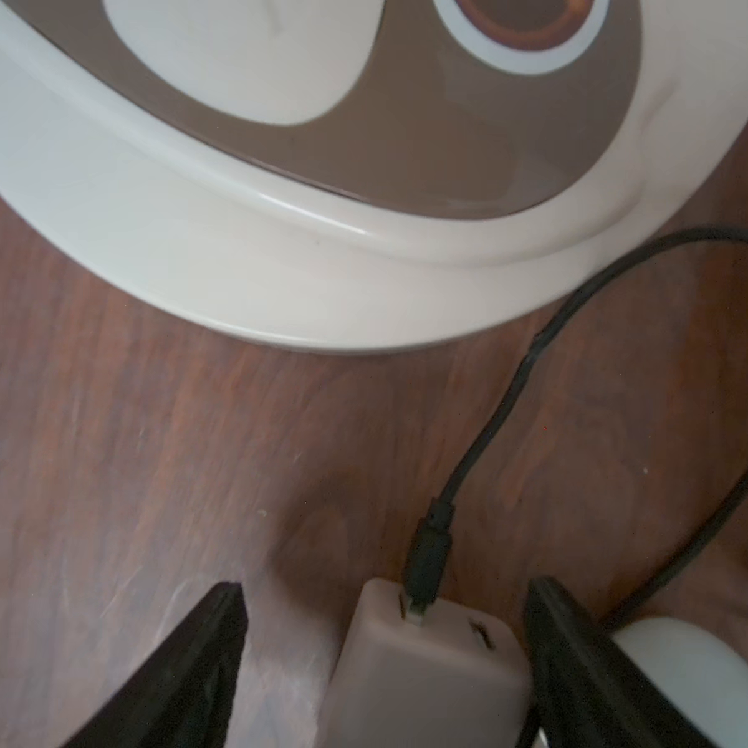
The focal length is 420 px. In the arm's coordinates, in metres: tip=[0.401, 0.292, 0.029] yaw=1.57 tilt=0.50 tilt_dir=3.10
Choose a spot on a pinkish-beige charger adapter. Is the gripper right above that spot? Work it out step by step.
Pinkish-beige charger adapter: pixel (429, 684)
Going straight down, the gripper lands at: (389, 606)
Offset right in the picture ≈ 0.009 m
Offset up in the picture ≈ -0.011 m
Picture right, in the arm's axes = (cos(yaw), sin(yaw)) = (cos(1.57), sin(1.57)) = (0.001, 1.000)
Picture up, in the arm's axes = (-sin(yaw), cos(yaw)) = (-1.000, 0.001)
Move = offset right × picture right + offset up × picture up = 0.009 × (0.001, 1.000) + (-0.011) × (-1.000, 0.001) = (0.011, 0.009) m
Goal = tip + move = (0.401, 0.292) + (0.011, 0.009) = (0.412, 0.301) m
Distance to move = √(0.011² + 0.009²) = 0.014 m
Lined up (within 0.02 m)? 0.014 < 0.02, so yes
